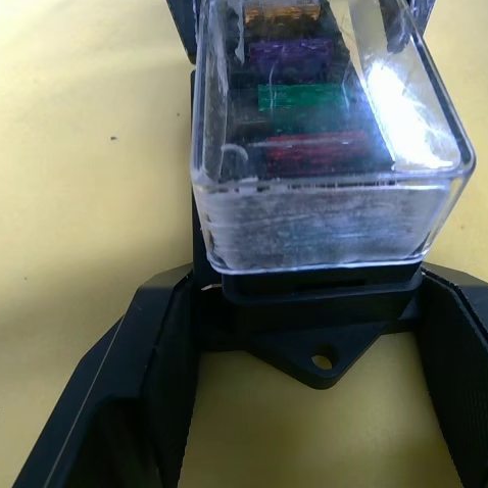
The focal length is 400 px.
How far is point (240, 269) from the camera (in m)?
0.069
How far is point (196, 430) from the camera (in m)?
0.083
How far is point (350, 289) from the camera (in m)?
0.075
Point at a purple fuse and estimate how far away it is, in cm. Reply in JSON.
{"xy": [301, 59], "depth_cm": 7.5}
